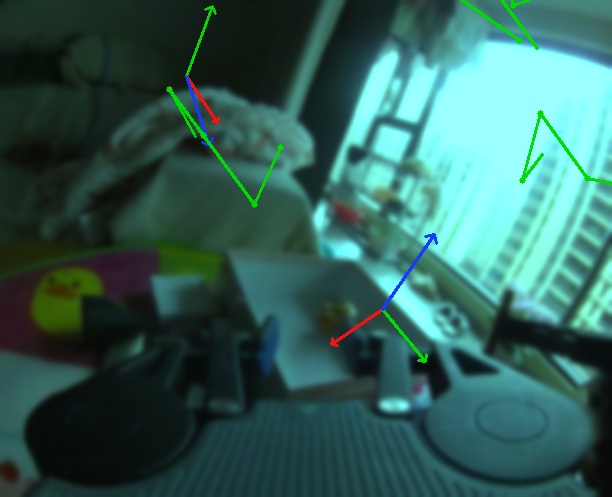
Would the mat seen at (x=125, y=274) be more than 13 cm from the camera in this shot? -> yes
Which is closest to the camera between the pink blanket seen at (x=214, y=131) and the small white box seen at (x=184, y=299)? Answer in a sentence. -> Between the pink blanket seen at (x=214, y=131) and the small white box seen at (x=184, y=299), the one more in the foreground is the small white box.
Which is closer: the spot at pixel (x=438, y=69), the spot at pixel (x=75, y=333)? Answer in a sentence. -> Out of the spot at pixel (x=438, y=69) and the spot at pixel (x=75, y=333), closest to the camera is the spot at pixel (x=75, y=333).
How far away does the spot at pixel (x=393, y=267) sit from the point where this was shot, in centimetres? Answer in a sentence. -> The camera is separated from the spot at pixel (x=393, y=267) by 222.8 cm.
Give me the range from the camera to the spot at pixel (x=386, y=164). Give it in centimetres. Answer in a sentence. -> Seen from the camera, the spot at pixel (x=386, y=164) lies at a depth of 254.2 cm.
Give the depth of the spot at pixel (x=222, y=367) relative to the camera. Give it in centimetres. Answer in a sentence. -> Looking through the camera, the spot at pixel (x=222, y=367) is about 7.5 cm away.
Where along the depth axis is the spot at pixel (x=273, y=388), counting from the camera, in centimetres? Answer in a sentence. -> The camera sees the spot at pixel (x=273, y=388) at a depth of 19.9 cm.
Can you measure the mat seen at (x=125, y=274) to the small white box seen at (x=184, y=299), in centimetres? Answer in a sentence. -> The distance separating the mat seen at (x=125, y=274) and the small white box seen at (x=184, y=299) is roughly 10.2 cm.
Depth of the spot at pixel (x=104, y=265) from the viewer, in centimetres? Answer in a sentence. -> In camera coordinates, the spot at pixel (x=104, y=265) has a depth of 30.8 cm.
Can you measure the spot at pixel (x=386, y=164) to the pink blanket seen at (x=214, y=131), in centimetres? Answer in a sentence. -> The spot at pixel (x=386, y=164) and the pink blanket seen at (x=214, y=131) are 238.9 cm apart.
